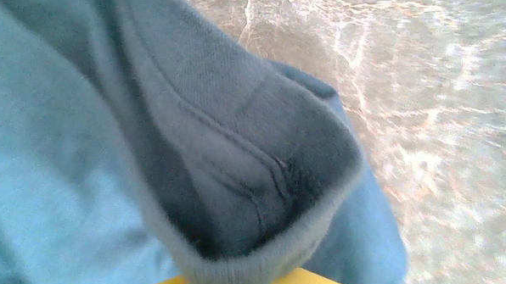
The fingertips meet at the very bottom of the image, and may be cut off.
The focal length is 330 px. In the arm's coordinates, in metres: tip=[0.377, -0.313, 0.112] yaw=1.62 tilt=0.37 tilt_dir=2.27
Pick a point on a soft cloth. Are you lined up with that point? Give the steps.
Soft cloth: pixel (114, 111)
Where the gripper would land: (190, 187)
Offset right in the image ≈ -0.033 m
Offset up in the image ≈ 0.038 m
Image right, in the arm's axes = (cos(yaw), sin(yaw)) = (cos(1.62), sin(1.62)) = (-0.049, 0.999)
Image up, in the arm's axes = (-sin(yaw), cos(yaw)) = (-0.999, -0.049)
Move = offset right × image right + offset up × image up = -0.033 × (-0.049, 0.999) + 0.038 × (-0.999, -0.049) = (-0.036, -0.035) m
Target = tip + move = (0.377, -0.313) + (-0.036, -0.035) = (0.341, -0.348) m
Length of the move = √((-0.036)² + (-0.035)²) = 0.050 m
Lined up (within 0.02 m)? 0.050 ≥ 0.02, so no
